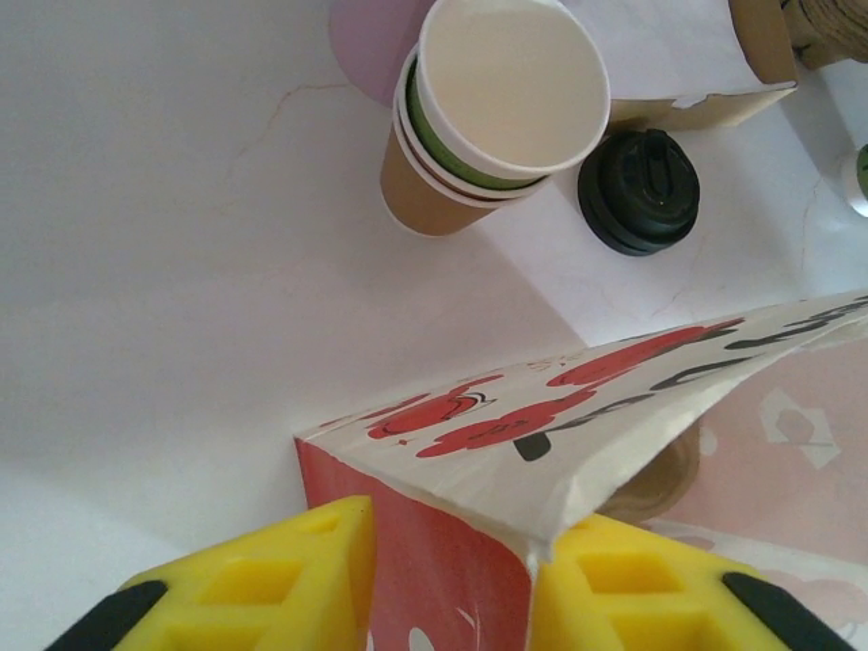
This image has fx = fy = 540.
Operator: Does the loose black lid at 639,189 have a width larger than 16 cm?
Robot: no
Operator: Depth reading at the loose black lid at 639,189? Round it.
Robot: 36 cm
